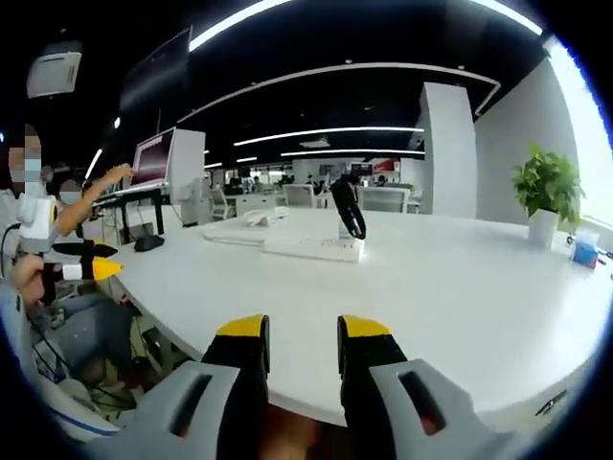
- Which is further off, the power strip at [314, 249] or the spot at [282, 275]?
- The power strip at [314, 249] is the farther one.
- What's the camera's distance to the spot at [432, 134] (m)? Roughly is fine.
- Maybe 2.16 metres.
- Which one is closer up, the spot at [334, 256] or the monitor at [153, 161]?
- The spot at [334, 256], it seems.
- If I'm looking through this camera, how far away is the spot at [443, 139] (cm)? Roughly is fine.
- Approximately 210 centimetres.
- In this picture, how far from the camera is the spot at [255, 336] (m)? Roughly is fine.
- Depth: 0.08 metres.
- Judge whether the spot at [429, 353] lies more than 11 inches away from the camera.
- nope
